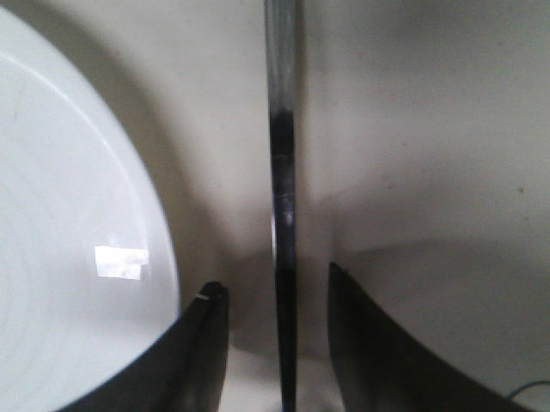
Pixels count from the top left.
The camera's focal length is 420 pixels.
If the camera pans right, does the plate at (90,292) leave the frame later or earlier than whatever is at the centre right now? Earlier
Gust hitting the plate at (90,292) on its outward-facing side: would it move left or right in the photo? Right
